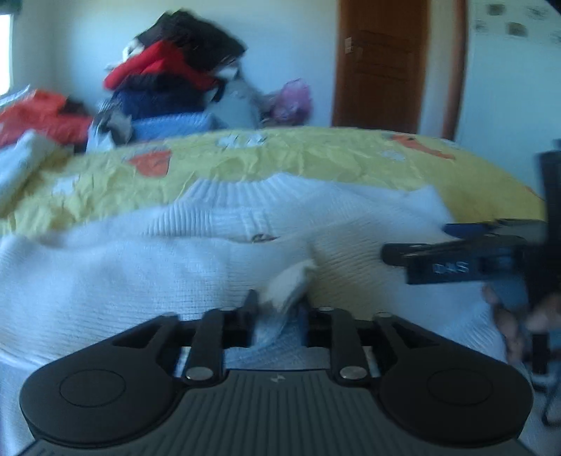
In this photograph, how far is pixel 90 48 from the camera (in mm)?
1422

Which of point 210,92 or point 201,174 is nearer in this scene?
point 201,174

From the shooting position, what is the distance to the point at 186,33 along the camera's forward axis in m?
1.211

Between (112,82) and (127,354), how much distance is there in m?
1.821

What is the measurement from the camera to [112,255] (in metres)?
0.174

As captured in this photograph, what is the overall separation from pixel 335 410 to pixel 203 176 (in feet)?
1.109

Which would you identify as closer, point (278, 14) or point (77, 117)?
point (77, 117)

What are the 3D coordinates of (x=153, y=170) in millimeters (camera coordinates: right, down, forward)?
(-185, -94, 357)

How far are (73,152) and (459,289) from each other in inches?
31.02

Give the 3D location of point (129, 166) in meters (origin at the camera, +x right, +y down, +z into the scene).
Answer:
(-0.230, -0.104, 0.358)

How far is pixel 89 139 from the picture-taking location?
1.688 feet

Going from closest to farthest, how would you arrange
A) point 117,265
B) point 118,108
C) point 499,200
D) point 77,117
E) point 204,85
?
point 117,265 < point 499,200 < point 77,117 < point 118,108 < point 204,85

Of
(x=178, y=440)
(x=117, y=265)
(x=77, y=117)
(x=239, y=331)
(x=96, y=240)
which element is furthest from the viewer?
(x=77, y=117)

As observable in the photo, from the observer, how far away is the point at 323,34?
65.88 inches

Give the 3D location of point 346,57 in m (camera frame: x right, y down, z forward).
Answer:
(0.593, -1.459, 1.771)

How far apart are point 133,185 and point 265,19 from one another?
205.2 centimetres

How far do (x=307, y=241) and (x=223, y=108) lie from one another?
5.058 ft

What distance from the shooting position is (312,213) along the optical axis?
276 mm

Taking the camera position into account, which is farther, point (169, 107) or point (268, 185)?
point (169, 107)

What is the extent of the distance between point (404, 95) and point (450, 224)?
2379mm

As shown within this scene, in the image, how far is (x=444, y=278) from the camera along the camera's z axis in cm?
14.1

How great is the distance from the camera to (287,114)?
5.763 ft

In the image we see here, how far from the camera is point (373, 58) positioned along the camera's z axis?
5.824ft
